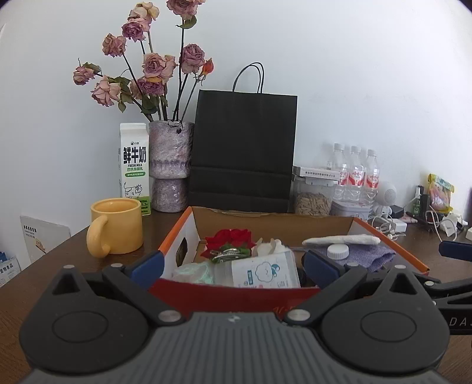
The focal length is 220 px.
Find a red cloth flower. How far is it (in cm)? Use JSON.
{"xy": [235, 237], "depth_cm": 23.3}
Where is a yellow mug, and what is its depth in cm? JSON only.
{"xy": [115, 229], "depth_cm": 31.8}
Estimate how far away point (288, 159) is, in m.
0.526
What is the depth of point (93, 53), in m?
0.561
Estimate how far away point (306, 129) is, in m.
0.618
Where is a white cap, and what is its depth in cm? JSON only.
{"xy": [336, 251], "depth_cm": 25.4}
